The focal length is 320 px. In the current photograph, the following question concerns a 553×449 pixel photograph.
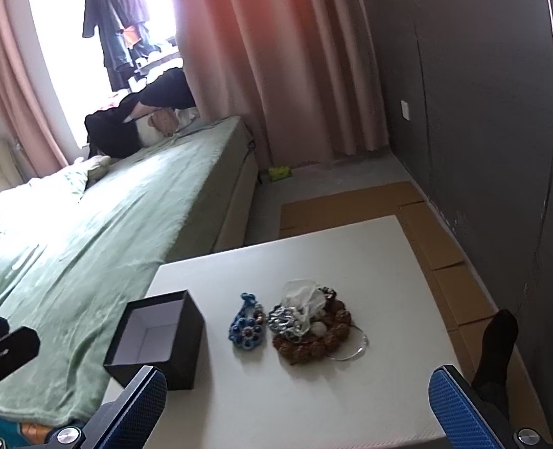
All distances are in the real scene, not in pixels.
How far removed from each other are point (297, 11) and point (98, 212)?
1369 millimetres

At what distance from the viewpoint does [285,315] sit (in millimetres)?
349

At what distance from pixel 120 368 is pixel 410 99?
141.4cm

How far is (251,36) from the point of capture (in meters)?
1.49

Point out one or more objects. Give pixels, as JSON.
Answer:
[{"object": "black box", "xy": [168, 357]}]

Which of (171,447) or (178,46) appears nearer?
(171,447)

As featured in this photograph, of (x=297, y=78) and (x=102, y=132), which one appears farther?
(x=102, y=132)

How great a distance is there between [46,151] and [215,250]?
75.89 inches

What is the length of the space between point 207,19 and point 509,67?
1511 mm

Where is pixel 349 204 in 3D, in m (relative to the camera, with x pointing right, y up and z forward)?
(0.341, 0.099, 1.464)

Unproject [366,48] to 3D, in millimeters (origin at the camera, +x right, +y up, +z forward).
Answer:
(469, 1006, 1516)

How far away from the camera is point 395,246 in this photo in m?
0.43

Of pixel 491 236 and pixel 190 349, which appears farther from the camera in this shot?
pixel 491 236

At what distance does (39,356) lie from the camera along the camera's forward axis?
452 mm

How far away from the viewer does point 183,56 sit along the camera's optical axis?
5.104 feet

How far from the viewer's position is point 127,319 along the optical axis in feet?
1.27

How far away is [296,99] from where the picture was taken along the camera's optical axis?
1673 millimetres

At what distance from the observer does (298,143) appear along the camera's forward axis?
1.83 metres
